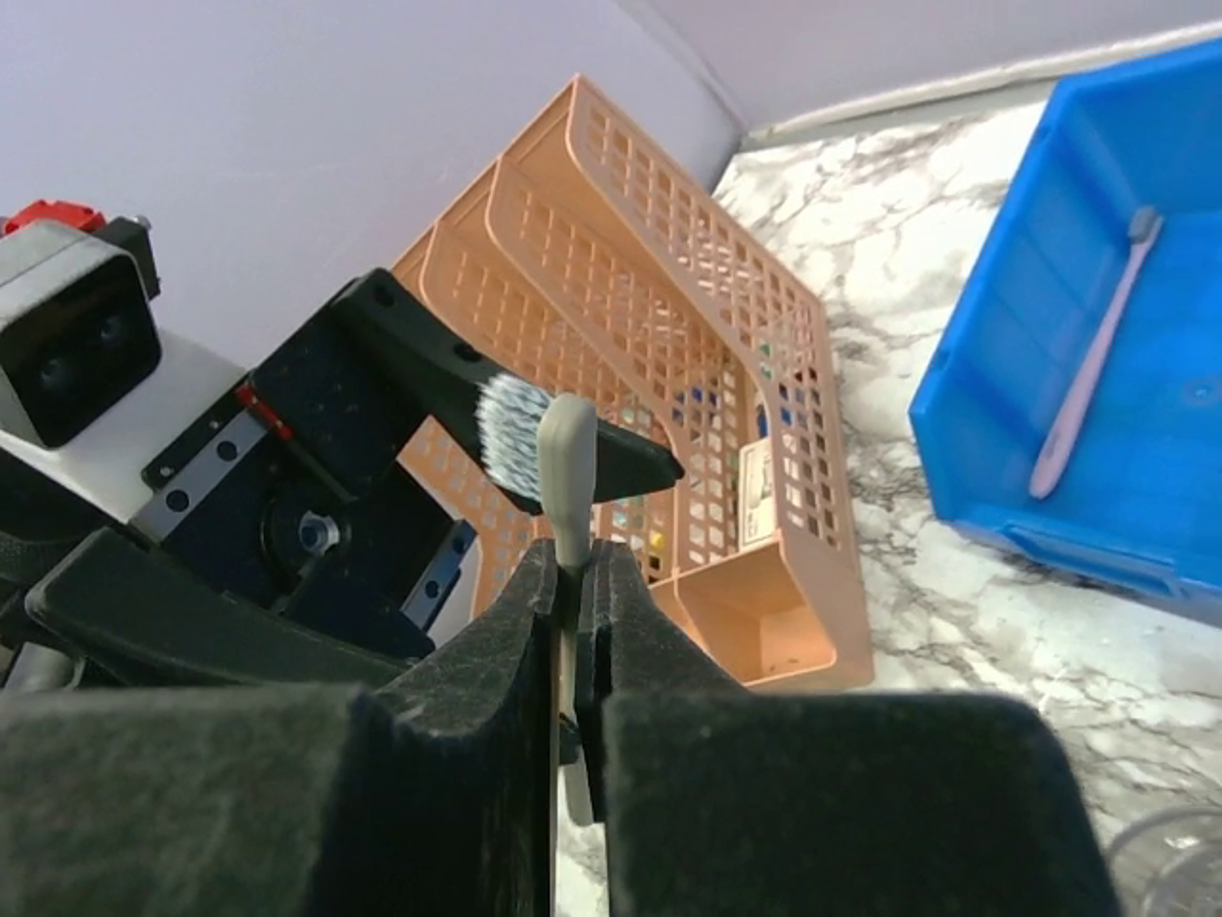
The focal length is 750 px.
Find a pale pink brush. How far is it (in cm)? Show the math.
Position in the image: (1089, 363)
Endpoints: (1038, 497), (1152, 209)
Size in pixels = √((1152 - 1038)² + (497 - 209)²) = 310 px
Real size ≈ 18.0 cm
Depth = focal length · real size / size in pixels = 750 · 18.0 / 310 = 43.5 cm
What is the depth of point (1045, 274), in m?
0.397
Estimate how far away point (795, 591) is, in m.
0.490
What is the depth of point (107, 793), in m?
0.031
